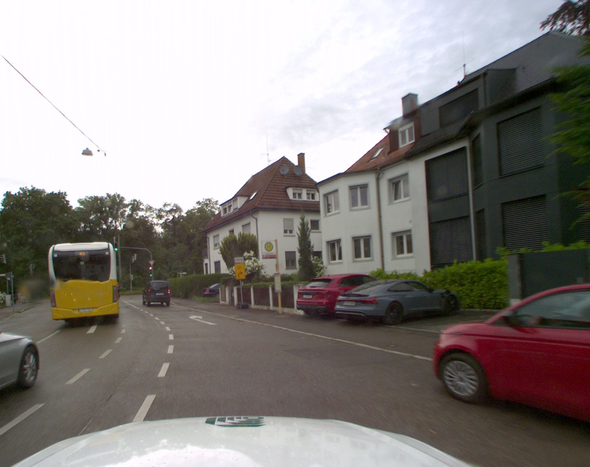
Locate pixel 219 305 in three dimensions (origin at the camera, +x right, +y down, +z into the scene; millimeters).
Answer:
(-5043, 4683, 22743)

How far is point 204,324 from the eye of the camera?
1293 cm

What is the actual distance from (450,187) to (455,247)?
283cm

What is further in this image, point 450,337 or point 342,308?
point 342,308

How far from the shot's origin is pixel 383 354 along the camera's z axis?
7642 millimetres

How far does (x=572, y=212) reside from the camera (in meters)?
14.1

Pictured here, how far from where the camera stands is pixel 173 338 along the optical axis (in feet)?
31.1

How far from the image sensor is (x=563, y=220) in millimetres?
14172

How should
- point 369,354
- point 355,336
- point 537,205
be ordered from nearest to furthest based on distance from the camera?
point 369,354 < point 355,336 < point 537,205

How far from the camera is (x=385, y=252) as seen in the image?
22356 millimetres

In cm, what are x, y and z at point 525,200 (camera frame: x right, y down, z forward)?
(824, -108, 1524)

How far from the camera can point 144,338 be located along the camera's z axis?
9340 millimetres

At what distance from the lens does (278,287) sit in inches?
655

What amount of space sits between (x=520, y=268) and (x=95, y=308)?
43.8 feet

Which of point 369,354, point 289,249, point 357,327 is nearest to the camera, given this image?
point 369,354

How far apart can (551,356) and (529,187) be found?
1268 cm

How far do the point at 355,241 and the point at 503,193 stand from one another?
12336mm

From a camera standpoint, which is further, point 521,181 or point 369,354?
point 521,181

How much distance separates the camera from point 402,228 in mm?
21414

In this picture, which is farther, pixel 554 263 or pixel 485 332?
pixel 554 263

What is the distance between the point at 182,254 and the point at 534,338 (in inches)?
2826

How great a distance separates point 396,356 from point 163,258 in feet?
215

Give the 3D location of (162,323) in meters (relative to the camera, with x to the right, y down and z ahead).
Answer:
(-5.21, 3.45, 13.05)
